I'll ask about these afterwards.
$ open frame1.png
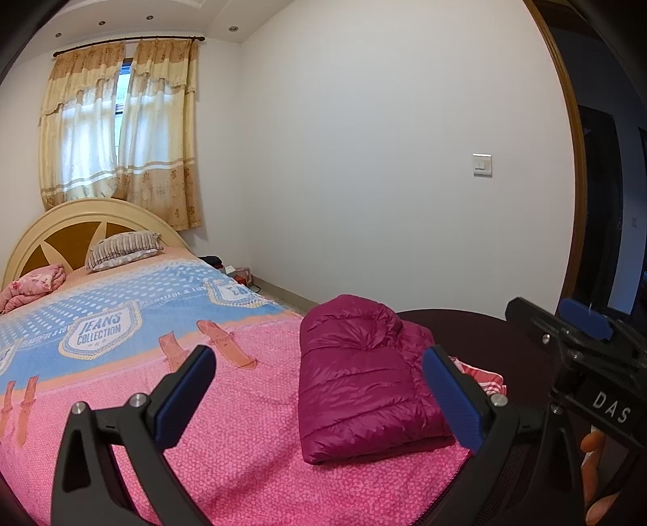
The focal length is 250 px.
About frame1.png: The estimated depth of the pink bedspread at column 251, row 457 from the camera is 253 mm.
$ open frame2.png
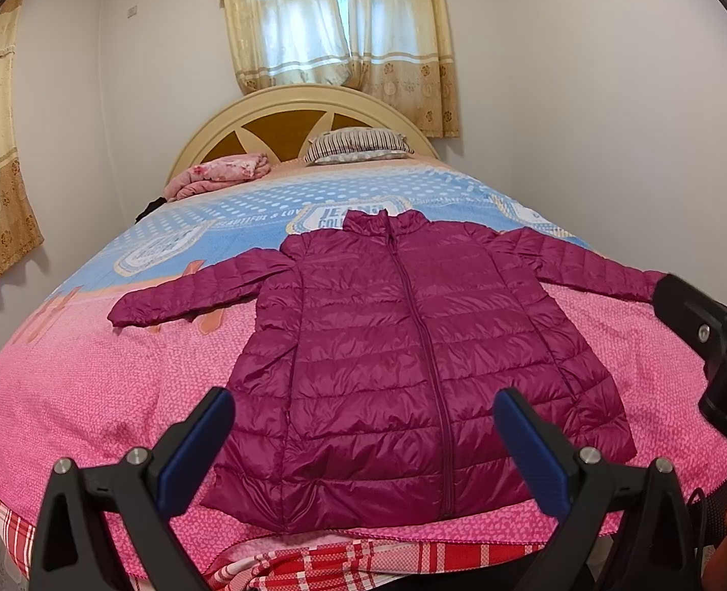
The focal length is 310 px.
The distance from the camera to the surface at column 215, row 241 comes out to 710 mm.
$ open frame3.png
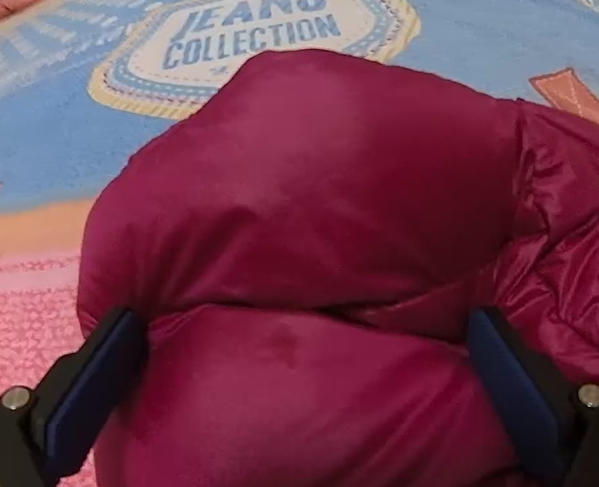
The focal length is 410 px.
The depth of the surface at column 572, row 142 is 123 mm.
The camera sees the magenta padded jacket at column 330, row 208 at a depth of 105 mm.
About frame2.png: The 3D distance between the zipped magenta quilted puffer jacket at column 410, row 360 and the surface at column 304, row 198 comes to 784 mm.
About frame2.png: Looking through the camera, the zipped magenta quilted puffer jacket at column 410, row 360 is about 310 mm away.
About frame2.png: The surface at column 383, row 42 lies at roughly 1486 mm from the camera.
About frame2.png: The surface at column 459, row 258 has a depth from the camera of 491 mm.
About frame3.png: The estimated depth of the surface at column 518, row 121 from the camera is 122 mm.
